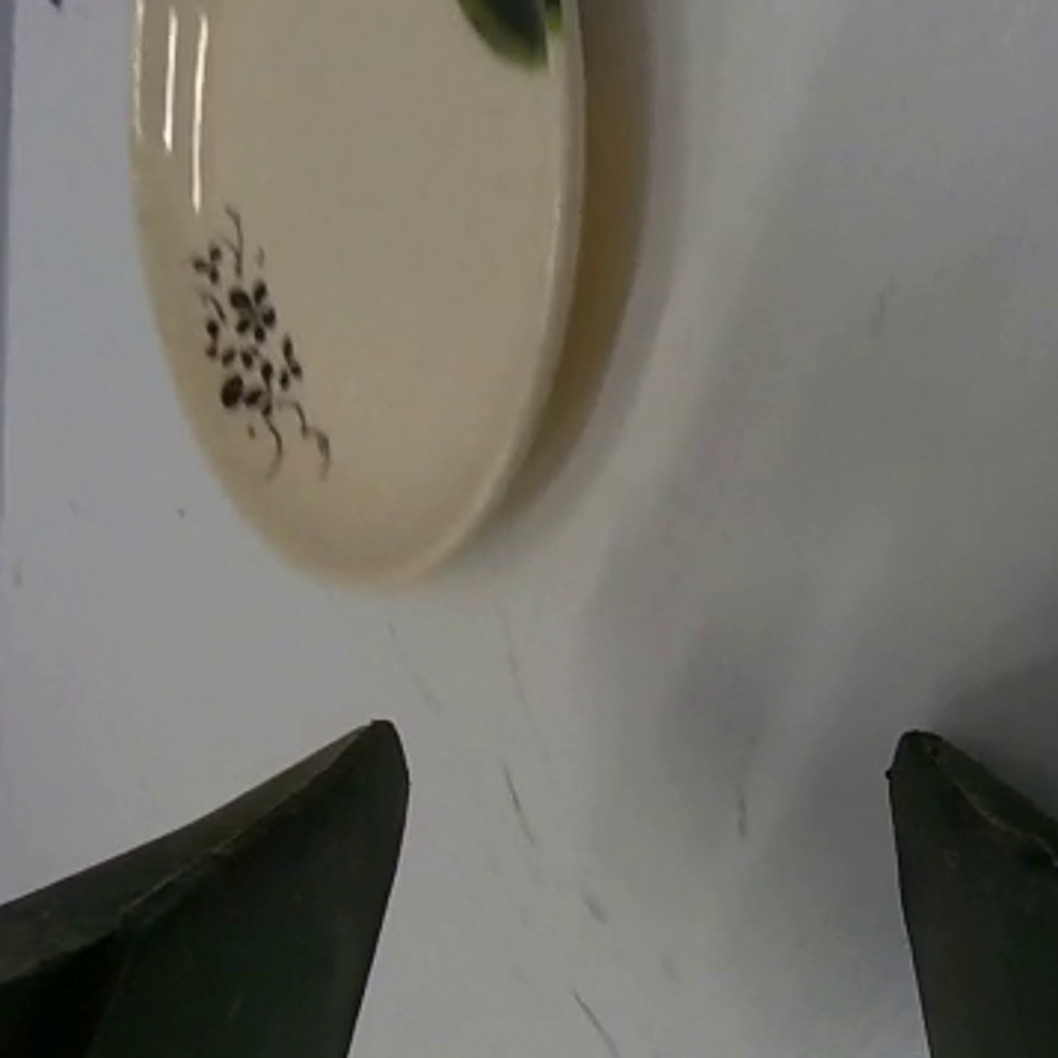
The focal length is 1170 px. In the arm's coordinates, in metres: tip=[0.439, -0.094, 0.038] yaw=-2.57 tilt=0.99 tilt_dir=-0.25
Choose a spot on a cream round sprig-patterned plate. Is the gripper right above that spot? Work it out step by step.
Cream round sprig-patterned plate: pixel (357, 235)
Spot straight below the gripper: (775, 725)
Gap right in the image ~ -0.101 m
Gap up in the image ~ 0.074 m
Image right, in the arm's axes = (cos(yaw), sin(yaw)) = (cos(-2.57), sin(-2.57)) = (-0.841, -0.541)
Image up, in the arm's axes = (-sin(yaw), cos(yaw)) = (0.541, -0.841)
Move = gap right * image right + gap up * image up = -0.101 * (-0.841, -0.541) + 0.074 * (0.541, -0.841) = (0.125, -0.008) m
New position = tip + move = (0.439, -0.094) + (0.125, -0.008) = (0.564, -0.102) m
Length of the move = sqrt(0.125**2 + (-0.008)**2) = 0.125 m
Lined up (within 0.02 m)? 0.125 >= 0.02, so no
